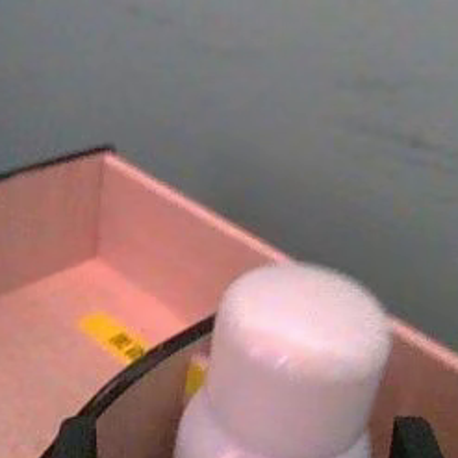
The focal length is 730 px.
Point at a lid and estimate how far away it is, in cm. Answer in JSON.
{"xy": [299, 342], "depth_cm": 13.5}
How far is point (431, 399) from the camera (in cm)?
23.3
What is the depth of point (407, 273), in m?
0.34
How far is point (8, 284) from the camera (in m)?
0.31
